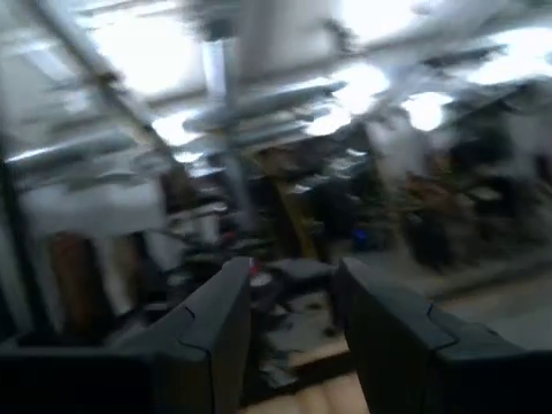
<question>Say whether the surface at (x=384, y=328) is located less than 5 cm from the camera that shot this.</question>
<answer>nope</answer>
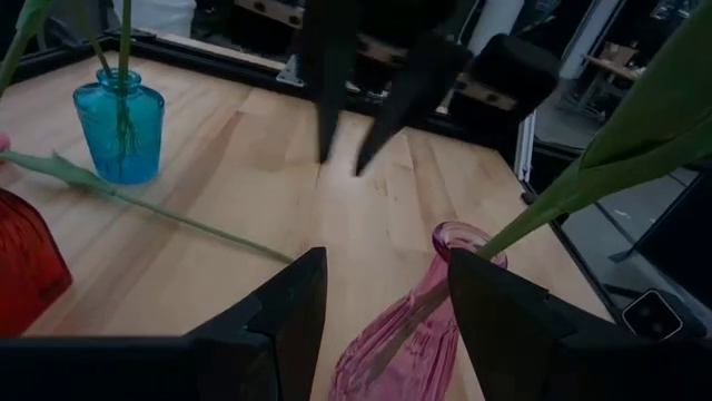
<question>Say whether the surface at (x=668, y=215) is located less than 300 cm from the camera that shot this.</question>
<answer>yep</answer>
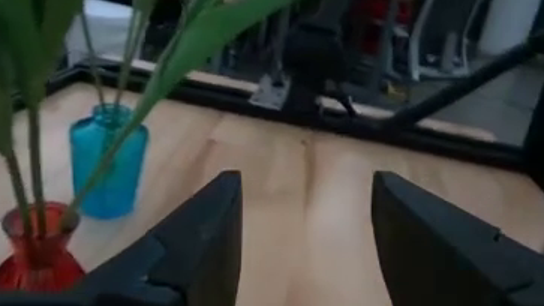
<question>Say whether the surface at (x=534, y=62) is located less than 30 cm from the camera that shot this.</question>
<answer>nope</answer>
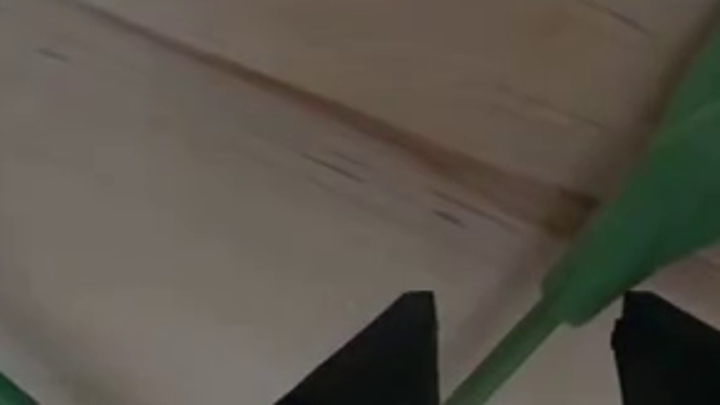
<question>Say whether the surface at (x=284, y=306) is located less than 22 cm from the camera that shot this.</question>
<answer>yep</answer>
